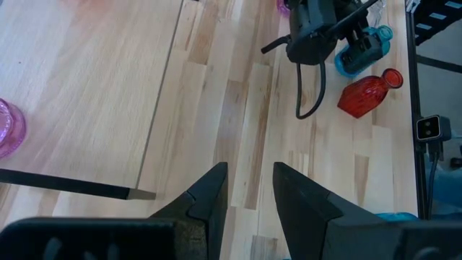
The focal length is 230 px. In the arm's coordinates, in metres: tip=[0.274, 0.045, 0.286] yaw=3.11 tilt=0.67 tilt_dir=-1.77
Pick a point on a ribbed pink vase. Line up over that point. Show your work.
Ribbed pink vase: at (11, 116)
Spot straight below the gripper: (216, 197)
Gap right in the image ~ -0.211 m
Gap up in the image ~ 0.068 m
Image right, in the arm's axes = (cos(yaw), sin(yaw)) = (cos(3.11), sin(3.11)) = (-1.000, 0.032)
Image up, in the arm's axes = (-sin(yaw), cos(yaw)) = (-0.032, -1.000)
Move = gap right * image right + gap up * image up = -0.211 * (-1.000, 0.032) + 0.068 * (-0.032, -1.000) = (0.209, -0.075) m
Target = tip + move = (0.274, 0.045) + (0.209, -0.075) = (0.483, -0.030) m
Length of the move = sqrt(0.209**2 + (-0.075)**2) = 0.222 m
Lined up before moving (within 0.02 m)? 0.222 >= 0.02, so no
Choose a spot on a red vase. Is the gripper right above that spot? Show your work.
Red vase: at (364, 93)
Spot straight below the gripper: (216, 197)
Gap right in the image ~ 0.263 m
Gap up in the image ~ 0.180 m
Image right, in the arm's axes = (cos(yaw), sin(yaw)) = (cos(3.11), sin(3.11)) = (-1.000, 0.032)
Image up, in the arm's axes = (-sin(yaw), cos(yaw)) = (-0.032, -1.000)
Move = gap right * image right + gap up * image up = 0.263 * (-1.000, 0.032) + 0.180 * (-0.032, -1.000) = (-0.269, -0.172) m
Target = tip + move = (0.274, 0.045) + (-0.269, -0.172) = (0.005, -0.127) m
Length of the move = sqrt((-0.269)**2 + (-0.172)**2) = 0.319 m
Lined up (within 0.02 m)? 0.319 >= 0.02, so no
